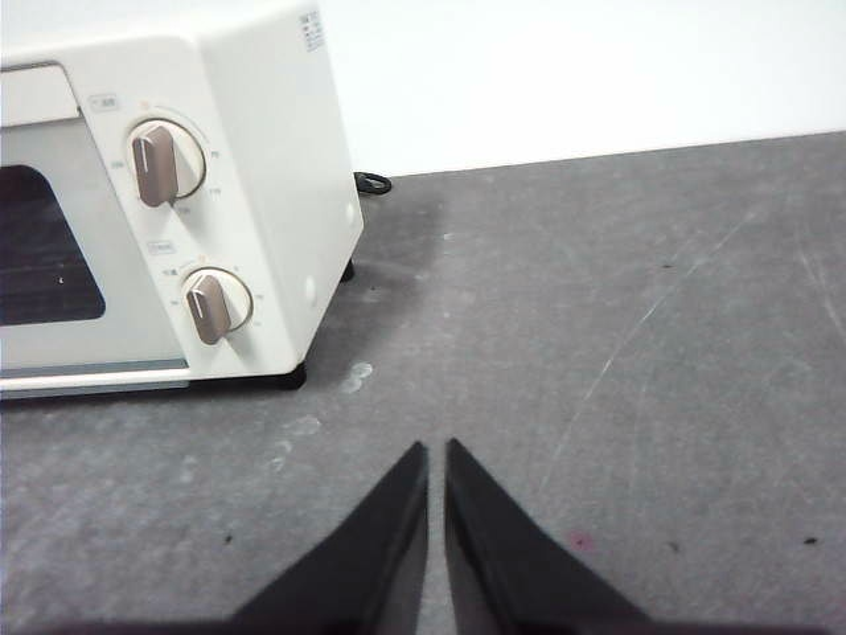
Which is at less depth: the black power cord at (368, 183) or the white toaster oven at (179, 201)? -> the white toaster oven
